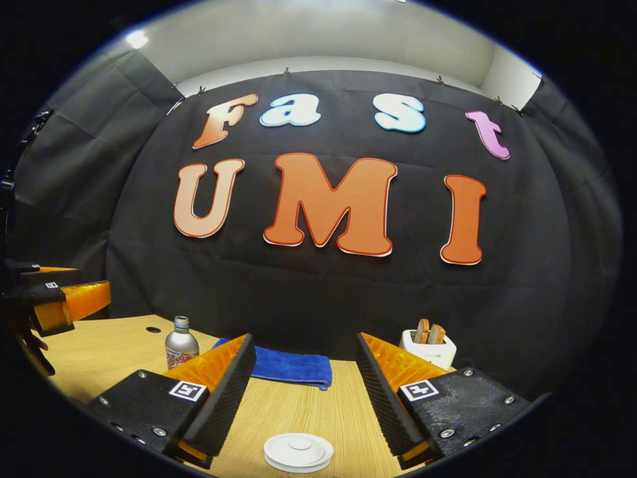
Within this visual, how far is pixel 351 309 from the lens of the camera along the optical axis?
1.751 feet

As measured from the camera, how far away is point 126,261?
57.3 centimetres

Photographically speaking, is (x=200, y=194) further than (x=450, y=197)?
Yes

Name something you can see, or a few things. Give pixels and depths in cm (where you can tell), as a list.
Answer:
- white teacup (298, 452)
- wooden table (110, 352)
- folded blue cloth (292, 369): 44.1 cm

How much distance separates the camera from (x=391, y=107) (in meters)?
0.596

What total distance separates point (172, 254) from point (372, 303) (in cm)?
66.9

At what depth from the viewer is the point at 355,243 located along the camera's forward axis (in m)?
0.544

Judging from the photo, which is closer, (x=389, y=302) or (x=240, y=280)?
(x=389, y=302)

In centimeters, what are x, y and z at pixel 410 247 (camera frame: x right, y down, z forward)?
(24.7, 2.4, 52.8)

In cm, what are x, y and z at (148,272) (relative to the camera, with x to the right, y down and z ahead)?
(-65.4, 14.3, 60.8)

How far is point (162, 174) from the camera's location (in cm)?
63.3

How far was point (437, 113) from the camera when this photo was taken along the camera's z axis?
570mm

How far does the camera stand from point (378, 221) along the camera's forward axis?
0.543 metres

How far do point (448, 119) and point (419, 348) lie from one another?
85.1cm

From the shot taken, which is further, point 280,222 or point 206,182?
point 206,182

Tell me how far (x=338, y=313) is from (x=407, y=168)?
50.6 centimetres

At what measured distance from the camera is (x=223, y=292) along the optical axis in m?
0.574

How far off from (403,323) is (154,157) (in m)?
1.169
